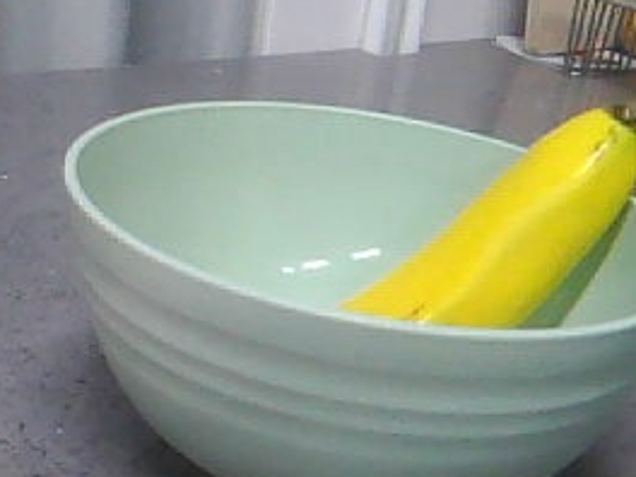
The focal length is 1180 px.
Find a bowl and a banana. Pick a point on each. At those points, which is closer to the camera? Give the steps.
Bowl: pixel (234, 220), depth ≈ 45.7 cm
Banana: pixel (490, 268), depth ≈ 39.3 cm
Depths: 39.3 < 45.7
Answer: banana
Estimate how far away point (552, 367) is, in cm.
30.8
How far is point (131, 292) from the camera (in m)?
0.310
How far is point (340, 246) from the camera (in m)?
0.474
